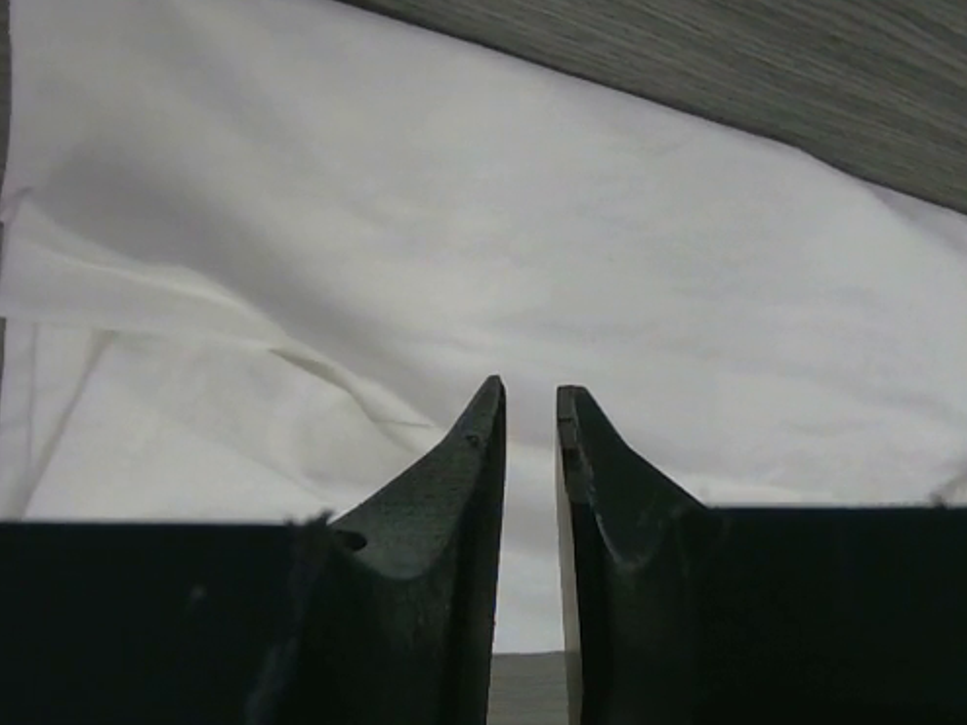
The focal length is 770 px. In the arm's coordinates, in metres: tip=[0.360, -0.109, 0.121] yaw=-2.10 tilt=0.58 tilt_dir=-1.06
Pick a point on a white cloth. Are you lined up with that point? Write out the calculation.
White cloth: pixel (297, 215)
Where the gripper would land: (433, 242)
Gap right in the picture: about -0.039 m
Gap up in the picture: about 0.012 m
Picture right, in the arm's axes = (cos(yaw), sin(yaw)) = (cos(-2.10), sin(-2.10)) = (-0.505, -0.863)
Picture up, in the arm's axes = (-sin(yaw), cos(yaw)) = (0.863, -0.505)
Move = gap right * picture right + gap up * picture up = -0.039 * (-0.505, -0.863) + 0.012 * (0.863, -0.505) = (0.030, 0.028) m
New position = tip + move = (0.360, -0.109) + (0.030, 0.028) = (0.390, -0.081) m
Length of the move = sqrt(0.030^2 + 0.028^2) = 0.041 m
Lined up (within 0.02 m)? 0.041 >= 0.02, so no
